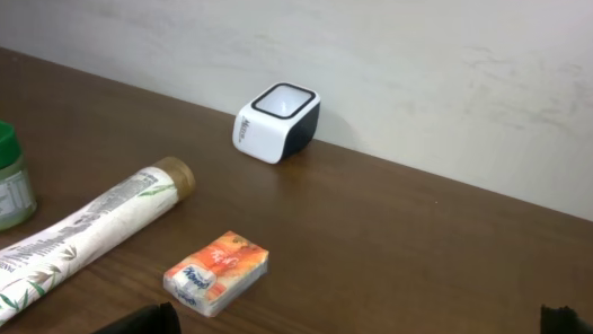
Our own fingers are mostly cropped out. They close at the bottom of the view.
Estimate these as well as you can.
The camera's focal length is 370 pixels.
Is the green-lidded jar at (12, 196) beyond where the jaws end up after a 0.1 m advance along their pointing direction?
yep
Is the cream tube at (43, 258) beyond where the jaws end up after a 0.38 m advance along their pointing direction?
nope
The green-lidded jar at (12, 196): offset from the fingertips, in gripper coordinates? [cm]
left 29.7 cm / down 6.3 cm / forward 21.5 cm
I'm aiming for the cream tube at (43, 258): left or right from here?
left
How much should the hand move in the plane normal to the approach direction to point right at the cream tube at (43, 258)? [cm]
left 23.2 cm / down 8.7 cm
